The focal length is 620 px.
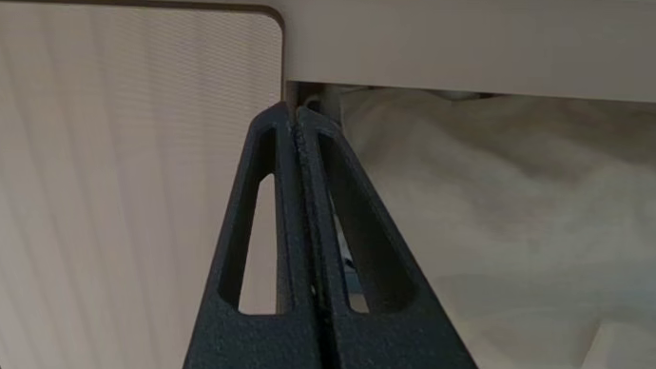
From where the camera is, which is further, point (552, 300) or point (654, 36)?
point (552, 300)

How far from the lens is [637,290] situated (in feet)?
2.70

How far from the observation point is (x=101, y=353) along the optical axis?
82.9 cm

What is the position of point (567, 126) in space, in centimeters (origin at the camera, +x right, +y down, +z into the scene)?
(29.1, -7.3, 81.6)

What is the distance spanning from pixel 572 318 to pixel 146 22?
2.107 ft

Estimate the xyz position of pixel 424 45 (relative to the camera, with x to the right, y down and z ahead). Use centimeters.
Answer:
(7.8, -11.6, 52.4)

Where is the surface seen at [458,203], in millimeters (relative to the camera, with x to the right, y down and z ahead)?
(156, 21, 794)

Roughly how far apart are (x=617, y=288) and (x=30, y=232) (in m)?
0.70

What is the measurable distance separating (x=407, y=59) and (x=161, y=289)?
1.316 feet

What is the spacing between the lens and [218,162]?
1.956 feet

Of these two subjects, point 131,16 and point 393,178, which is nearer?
point 131,16

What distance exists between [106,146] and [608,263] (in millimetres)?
603

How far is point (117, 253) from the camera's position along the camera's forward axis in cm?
69.1

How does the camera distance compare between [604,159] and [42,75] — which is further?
[604,159]

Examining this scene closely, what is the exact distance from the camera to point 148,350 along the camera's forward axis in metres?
0.81

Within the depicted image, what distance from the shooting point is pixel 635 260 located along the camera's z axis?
800 mm

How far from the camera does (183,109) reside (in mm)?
558

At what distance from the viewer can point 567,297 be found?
2.730ft

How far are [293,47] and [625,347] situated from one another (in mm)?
579

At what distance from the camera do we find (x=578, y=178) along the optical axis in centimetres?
78.2

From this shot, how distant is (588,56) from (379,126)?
32.4cm
